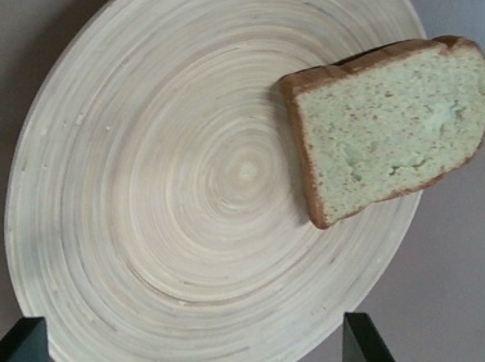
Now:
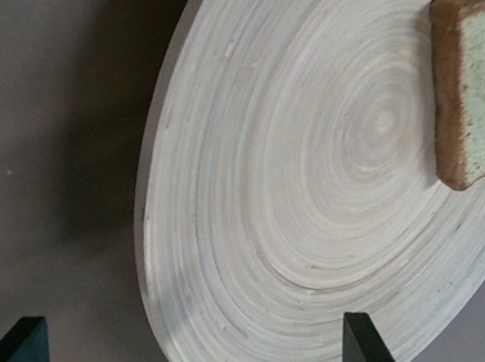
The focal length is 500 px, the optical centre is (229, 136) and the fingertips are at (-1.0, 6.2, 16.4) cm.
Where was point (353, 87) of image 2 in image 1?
[211, 143]
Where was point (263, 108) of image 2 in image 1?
[123, 158]
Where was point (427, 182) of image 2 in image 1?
[299, 221]
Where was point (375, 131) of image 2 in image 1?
[238, 177]
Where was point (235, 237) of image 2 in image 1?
[104, 251]
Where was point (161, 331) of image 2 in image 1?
[26, 312]
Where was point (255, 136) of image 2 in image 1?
[118, 178]
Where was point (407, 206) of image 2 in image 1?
[280, 239]
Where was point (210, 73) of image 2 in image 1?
[63, 135]
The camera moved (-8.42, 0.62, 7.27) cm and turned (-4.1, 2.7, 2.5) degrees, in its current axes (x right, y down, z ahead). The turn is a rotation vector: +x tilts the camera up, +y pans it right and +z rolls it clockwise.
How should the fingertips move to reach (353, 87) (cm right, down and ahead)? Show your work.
Match in image 1: (211, 143)
Lens distortion: small
Without the rotation = (211, 143) rotated by (4.1, -2.7, -2.5) degrees = (187, 108)
Parallax in x = 187 − 353 = -166 px
Pixels from centre = 187 − 229 = -42 px
Depth = (focal length × move right − pixels from centre × move ahead) / parallax = (500 × (-8.42) − (-42) × 7.27) / (-166) = (-4210 − (-305.34)) / (-166) = -3904.66 / (-166) = 23.5 cm
Right of the camera = (x − centre x) × depth / focal length = (353 − 229) × 23.5 / 500 = 5.8 cm
Down from the camera = (y − centre y) × depth / focal length = (87 − 136) × 23.5 / 500 = -2.3 cm
From the fingertips = (right, down, depth) − fingertips = (5.8, -2.3, 23.5) − (-1.0, 6.2, 16.4) = (6.8, -8.5, 7.1) cm
Would closing now pinch that exact spot? no
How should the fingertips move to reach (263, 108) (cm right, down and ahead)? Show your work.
Match in image 1: (123, 158)
Lens distortion: small
Without the rotation = (123, 158) rotated by (4.1, -2.7, -2.5) degrees = (99, 127)
Parallax in x = 99 − 263 = -164 px
Pixels from centre = 99 − 229 = -130 px
Depth = (focal length × move right − pixels from centre × move ahead) / parallax = (500 × (-8.42) − (-130) × 7.27) / (-164) = (-4210 − (-945.1)) / (-164) = -3264.9 / (-164) = 19.9 cm
Right of the camera = (x − centre x) × depth / focal length = (263 − 229) × 19.9 / 500 = 1.4 cm
Down from the camera = (y − centre y) × depth / focal length = (108 − 136) × 19.9 / 500 = -1.1 cm
From the fingertips = (right, down, depth) − fingertips = (1.4, -1.1, 19.9) − (-1.0, 6.2, 16.4) = (2.4, -7.3, 3.5) cm
Would closing now pinch that exact spot? no
